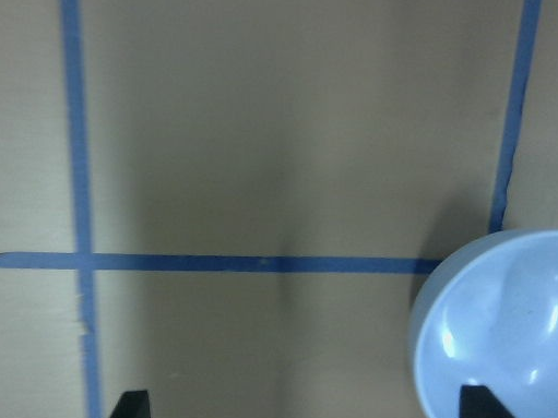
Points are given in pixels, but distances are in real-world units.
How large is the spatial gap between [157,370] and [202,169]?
0.128 m

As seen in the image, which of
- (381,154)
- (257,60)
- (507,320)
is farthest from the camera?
(507,320)

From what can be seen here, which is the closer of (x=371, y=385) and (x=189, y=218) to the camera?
(x=189, y=218)

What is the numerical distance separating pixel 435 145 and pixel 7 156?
0.236 m

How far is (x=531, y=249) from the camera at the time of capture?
0.953 feet

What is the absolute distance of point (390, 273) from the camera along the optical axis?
12.14 inches

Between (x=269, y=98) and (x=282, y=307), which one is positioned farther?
(x=282, y=307)

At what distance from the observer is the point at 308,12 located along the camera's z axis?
0.267 metres

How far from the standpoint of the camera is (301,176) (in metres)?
0.288

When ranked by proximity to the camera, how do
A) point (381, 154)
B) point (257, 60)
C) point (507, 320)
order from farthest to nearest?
1. point (507, 320)
2. point (381, 154)
3. point (257, 60)

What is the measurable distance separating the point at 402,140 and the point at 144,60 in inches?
5.79

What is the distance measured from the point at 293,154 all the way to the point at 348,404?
0.548ft

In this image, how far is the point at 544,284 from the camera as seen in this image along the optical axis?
12.11 inches

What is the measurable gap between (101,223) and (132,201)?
0.072 feet

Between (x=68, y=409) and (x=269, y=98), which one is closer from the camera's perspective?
(x=269, y=98)

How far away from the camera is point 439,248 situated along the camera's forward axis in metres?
0.308

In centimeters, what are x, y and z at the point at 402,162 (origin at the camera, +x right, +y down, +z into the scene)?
(7.0, -2.7, 29.2)

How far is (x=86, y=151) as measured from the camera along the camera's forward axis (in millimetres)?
271

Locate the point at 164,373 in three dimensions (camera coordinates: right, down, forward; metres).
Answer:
(-0.070, 0.101, 0.307)

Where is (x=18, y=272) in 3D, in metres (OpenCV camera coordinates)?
(-0.148, 0.036, 0.282)

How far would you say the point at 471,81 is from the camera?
286 millimetres

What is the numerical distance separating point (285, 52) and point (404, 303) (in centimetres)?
16.6

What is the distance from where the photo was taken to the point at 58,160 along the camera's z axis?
27.0 centimetres
